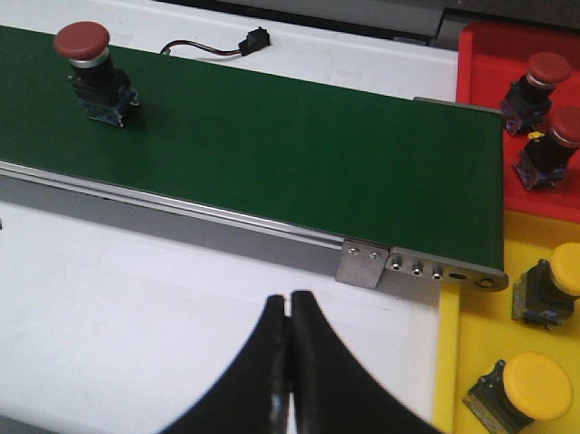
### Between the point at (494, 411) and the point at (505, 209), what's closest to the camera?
The point at (494, 411).

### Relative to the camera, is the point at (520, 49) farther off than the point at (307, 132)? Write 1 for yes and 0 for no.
1

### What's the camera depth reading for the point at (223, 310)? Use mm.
363 mm.

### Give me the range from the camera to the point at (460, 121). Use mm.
377 mm.

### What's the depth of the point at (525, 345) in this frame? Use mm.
349 mm.

